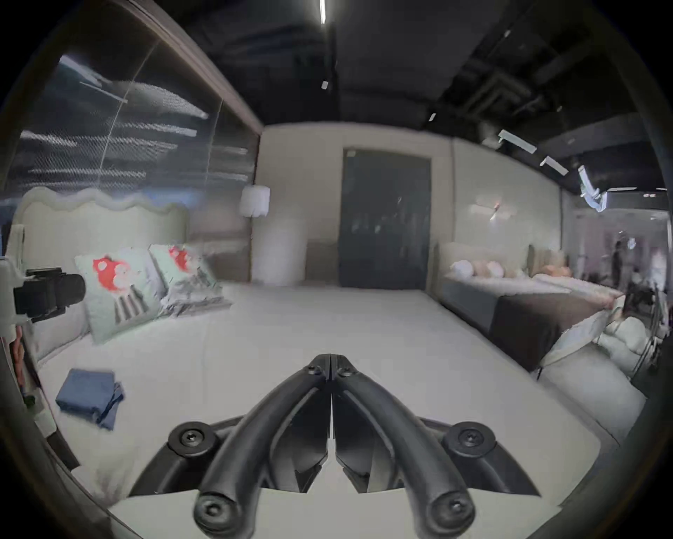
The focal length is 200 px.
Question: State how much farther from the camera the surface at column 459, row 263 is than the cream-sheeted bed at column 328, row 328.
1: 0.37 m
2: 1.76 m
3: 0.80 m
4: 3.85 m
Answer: 2

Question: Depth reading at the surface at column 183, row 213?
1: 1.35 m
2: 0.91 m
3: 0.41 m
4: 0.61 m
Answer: 1

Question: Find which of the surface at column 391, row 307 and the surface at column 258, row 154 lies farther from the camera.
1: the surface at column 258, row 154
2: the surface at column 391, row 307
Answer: 1

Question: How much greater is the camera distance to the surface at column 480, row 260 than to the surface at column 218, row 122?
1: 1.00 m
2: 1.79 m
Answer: 1

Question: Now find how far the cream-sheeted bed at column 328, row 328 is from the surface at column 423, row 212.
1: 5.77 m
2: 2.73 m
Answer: 2

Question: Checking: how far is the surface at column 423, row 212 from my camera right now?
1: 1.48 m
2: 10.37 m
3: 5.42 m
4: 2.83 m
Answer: 4

